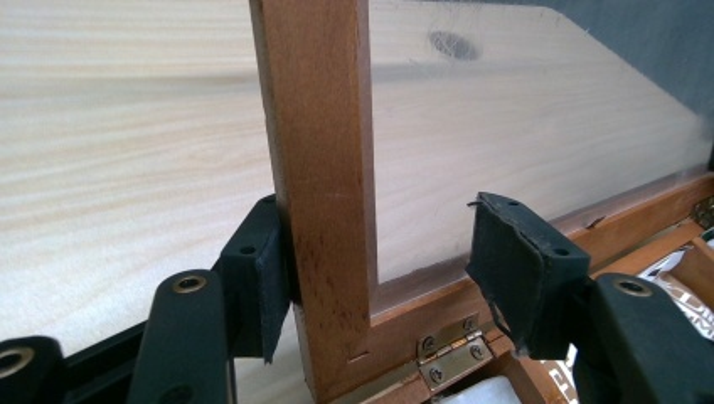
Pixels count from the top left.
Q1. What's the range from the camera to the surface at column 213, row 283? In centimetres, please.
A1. 6.5

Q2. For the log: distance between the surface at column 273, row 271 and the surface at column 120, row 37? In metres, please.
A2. 0.236

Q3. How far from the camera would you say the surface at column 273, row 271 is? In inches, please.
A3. 2.9

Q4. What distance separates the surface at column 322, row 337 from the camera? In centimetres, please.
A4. 8.0

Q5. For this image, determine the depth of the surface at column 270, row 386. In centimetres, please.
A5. 13.6

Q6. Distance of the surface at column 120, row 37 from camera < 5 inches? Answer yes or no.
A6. no

